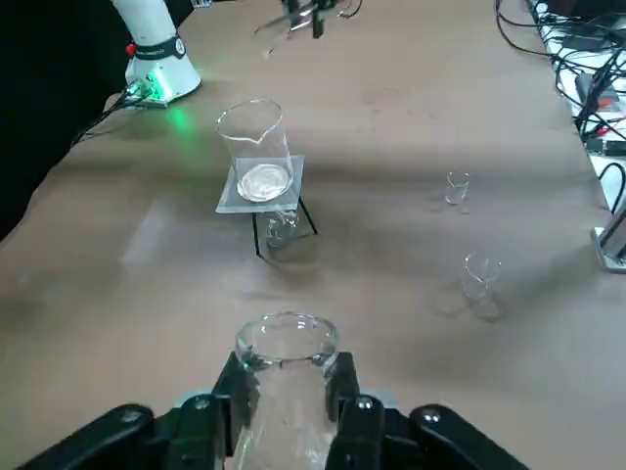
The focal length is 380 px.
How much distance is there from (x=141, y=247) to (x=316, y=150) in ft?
1.359

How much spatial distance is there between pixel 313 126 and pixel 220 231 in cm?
35.1

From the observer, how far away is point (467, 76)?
0.942 meters

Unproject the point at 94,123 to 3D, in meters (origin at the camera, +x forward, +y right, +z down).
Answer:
(1.027, -0.601, -0.308)

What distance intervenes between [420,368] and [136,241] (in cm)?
56.7

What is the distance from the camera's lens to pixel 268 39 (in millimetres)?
1234

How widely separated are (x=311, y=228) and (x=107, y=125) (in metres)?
0.710

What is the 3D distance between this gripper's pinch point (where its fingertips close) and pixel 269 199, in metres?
0.436

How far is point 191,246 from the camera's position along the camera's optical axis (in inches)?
28.00

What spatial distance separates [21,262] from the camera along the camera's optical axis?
29.23 inches

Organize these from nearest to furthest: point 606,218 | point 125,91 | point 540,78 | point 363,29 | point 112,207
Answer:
1. point 606,218
2. point 112,207
3. point 540,78
4. point 125,91
5. point 363,29

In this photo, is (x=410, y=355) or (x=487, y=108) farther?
(x=487, y=108)

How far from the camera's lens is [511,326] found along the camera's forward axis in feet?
1.751

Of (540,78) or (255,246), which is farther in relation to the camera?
(540,78)

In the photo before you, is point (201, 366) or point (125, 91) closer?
point (201, 366)

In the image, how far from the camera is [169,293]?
0.649 m

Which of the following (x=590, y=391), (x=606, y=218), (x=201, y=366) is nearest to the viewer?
(x=590, y=391)

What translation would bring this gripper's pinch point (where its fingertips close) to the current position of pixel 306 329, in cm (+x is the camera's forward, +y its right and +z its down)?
(0.1, 0.5, -1.6)

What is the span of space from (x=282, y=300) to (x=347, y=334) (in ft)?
0.397

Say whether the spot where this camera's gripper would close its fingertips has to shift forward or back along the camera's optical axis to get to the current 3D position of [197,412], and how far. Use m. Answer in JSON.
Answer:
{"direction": "back", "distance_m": 0.052}

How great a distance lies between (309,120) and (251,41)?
20.72 inches

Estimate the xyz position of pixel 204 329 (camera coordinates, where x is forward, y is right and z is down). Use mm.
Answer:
(597, -173, 147)

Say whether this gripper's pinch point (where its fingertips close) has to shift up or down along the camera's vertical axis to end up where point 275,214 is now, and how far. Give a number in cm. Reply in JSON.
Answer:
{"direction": "up", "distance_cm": 9.1}

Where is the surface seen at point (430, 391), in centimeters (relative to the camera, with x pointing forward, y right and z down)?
(49.5, 15.3, 20.3)

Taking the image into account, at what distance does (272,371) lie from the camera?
5.27 inches

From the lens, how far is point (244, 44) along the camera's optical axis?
4.043ft

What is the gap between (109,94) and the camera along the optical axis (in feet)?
3.567
